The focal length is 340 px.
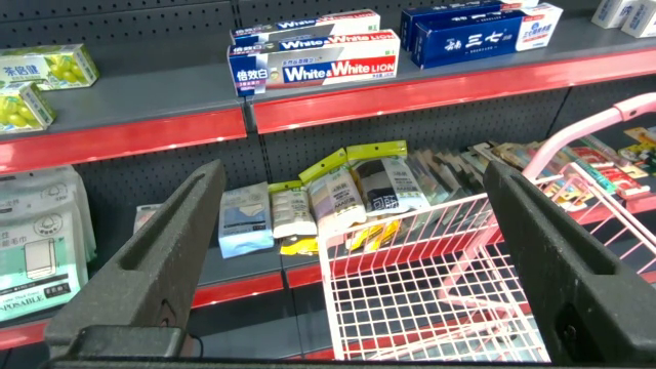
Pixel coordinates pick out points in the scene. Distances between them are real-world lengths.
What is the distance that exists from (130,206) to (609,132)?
1.529 metres

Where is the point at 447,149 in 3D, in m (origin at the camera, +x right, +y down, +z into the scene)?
(0.362, -0.103, 1.012)

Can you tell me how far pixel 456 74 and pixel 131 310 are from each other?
0.508m

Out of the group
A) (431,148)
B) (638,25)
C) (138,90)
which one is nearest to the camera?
(138,90)

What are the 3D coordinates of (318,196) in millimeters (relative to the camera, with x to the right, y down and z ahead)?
(-21, 32, 857)

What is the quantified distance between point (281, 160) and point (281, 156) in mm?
13

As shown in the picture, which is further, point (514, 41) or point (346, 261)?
point (346, 261)

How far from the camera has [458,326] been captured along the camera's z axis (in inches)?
39.52

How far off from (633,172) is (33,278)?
5.286ft

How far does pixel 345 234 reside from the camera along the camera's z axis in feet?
2.579

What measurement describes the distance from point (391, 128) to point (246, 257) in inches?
19.74

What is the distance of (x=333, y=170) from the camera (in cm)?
88.1

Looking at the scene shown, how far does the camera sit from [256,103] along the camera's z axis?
0.437 meters

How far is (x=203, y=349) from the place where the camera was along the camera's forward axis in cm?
104.0

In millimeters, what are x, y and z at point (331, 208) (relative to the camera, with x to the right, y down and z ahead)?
(12, 59, 799)

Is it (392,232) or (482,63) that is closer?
(482,63)

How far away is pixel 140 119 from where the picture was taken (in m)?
0.419

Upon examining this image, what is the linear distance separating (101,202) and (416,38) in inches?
33.51

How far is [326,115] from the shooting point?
46.0 centimetres

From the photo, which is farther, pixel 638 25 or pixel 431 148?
pixel 431 148

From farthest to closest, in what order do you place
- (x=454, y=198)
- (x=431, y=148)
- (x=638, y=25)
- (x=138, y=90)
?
(x=431, y=148), (x=454, y=198), (x=638, y=25), (x=138, y=90)

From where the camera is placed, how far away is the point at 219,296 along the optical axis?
73.7 centimetres

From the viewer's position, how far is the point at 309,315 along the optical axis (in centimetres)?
112.4
